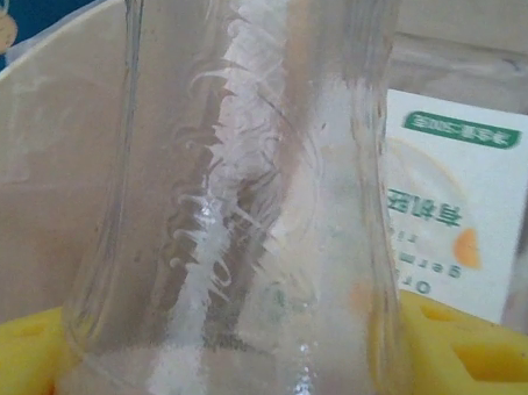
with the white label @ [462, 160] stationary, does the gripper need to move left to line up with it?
No
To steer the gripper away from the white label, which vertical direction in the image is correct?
Down
